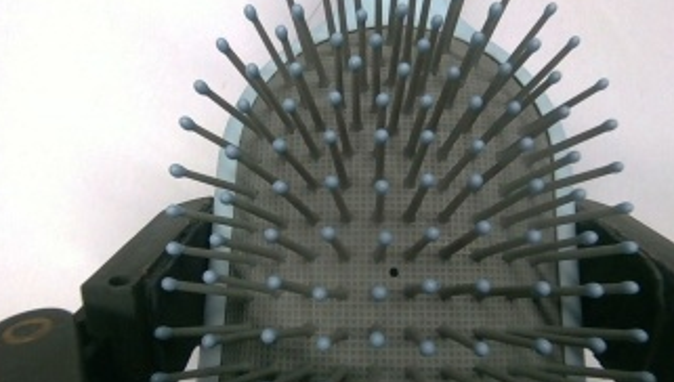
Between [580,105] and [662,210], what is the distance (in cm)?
3.9

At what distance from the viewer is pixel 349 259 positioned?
0.266 ft

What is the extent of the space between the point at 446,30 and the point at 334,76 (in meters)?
0.023

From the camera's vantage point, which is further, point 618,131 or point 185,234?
point 618,131

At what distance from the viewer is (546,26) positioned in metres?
0.145

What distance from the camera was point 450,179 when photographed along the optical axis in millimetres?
79

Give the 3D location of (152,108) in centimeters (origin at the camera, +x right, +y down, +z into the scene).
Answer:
(-5.6, -2.5, 14.2)

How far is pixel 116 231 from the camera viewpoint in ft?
0.433

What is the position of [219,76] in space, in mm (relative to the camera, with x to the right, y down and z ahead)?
(-36, -35, 144)

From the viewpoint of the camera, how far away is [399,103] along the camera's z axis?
0.083 m

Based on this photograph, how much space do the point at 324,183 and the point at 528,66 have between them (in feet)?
0.304

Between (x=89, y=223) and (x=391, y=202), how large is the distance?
96 mm

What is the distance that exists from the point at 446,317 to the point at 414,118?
0.037m

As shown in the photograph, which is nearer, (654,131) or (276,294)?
(276,294)

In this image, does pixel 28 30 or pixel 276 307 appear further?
pixel 28 30

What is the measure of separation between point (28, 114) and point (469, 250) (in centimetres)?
13.7

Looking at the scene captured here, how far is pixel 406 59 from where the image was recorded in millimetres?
87

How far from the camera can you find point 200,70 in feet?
0.474

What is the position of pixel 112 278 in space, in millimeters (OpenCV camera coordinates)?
(-32, 12, 65)

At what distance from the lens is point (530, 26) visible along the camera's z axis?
0.478 feet

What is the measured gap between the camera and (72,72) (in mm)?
145
